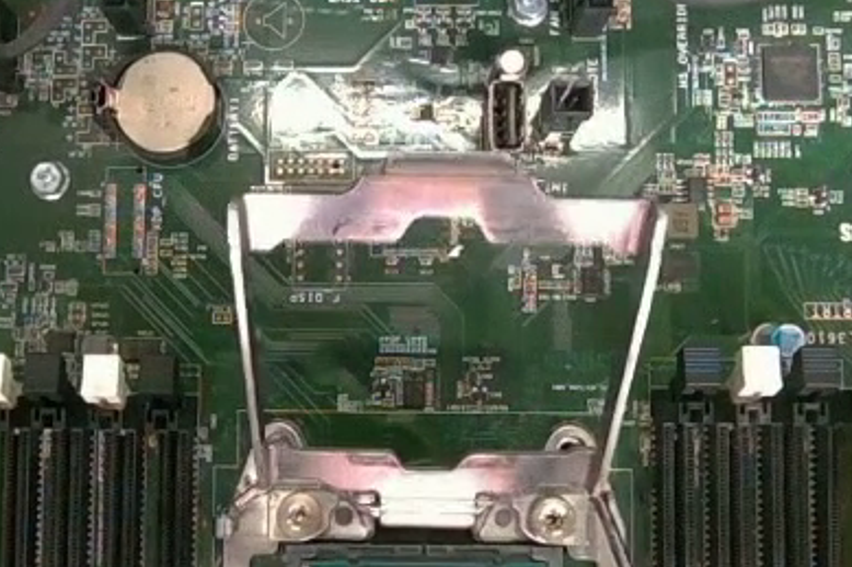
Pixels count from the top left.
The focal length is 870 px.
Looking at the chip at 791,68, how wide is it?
The chip at 791,68 has a width of 1.2 cm.

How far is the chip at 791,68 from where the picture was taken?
The depth of the chip at 791,68 is 17.0 cm.

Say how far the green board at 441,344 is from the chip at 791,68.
The distance from the green board at 441,344 to the chip at 791,68 is 8.8 cm.

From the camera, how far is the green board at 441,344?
The z-distance from the camera to the green board at 441,344 is 16.8 cm.

